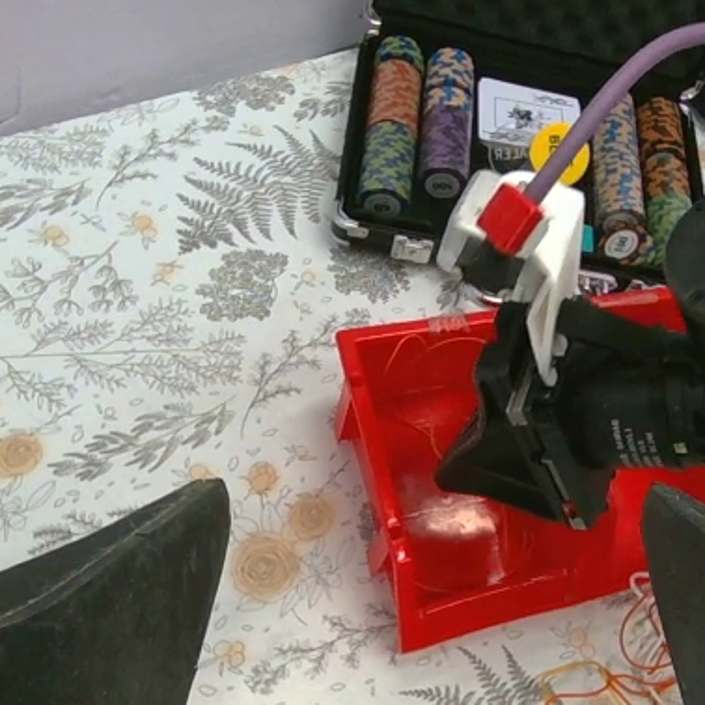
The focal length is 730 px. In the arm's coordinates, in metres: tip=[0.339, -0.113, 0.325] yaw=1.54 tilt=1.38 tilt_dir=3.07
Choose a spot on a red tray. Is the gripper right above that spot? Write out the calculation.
Red tray: at (470, 564)
Going straight down, the gripper lands at: (319, 695)
Error right in the picture ≈ 0.087 m
Error up in the picture ≈ 0.082 m
Picture right, in the arm's axes = (cos(yaw), sin(yaw)) = (cos(1.54), sin(1.54)) = (0.031, 1.000)
Picture up, in the arm's axes = (-sin(yaw), cos(yaw)) = (-1.000, 0.031)
Move = error right · picture right + error up · picture up = 0.087 · (0.031, 1.000) + 0.082 · (-1.000, 0.031) = (-0.079, 0.090) m
New position = tip + move = (0.339, -0.113) + (-0.079, 0.090) = (0.260, -0.023) m
Length of the move = √((-0.079)² + 0.090²) = 0.120 m
Lined up (within 0.02 m)? 0.120 ≥ 0.02, so no
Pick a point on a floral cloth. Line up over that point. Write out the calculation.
Floral cloth: at (107, 299)
Going straight down, the gripper lands at: (319, 695)
Error right in the picture ≈ -0.163 m
Error up in the picture ≈ 0.241 m
Picture right, in the arm's axes = (cos(yaw), sin(yaw)) = (cos(1.54), sin(1.54)) = (0.031, 1.000)
Picture up, in the arm's axes = (-sin(yaw), cos(yaw)) = (-1.000, 0.031)
Move = error right · picture right + error up · picture up = -0.163 · (0.031, 1.000) + 0.241 · (-1.000, 0.031) = (-0.246, -0.156) m
New position = tip + move = (0.339, -0.113) + (-0.246, -0.156) = (0.093, -0.269) m
Length of the move = √((-0.246)² + (-0.156)²) = 0.291 m
Lined up before moving (within 0.02 m)? 0.291 ≥ 0.02, so no
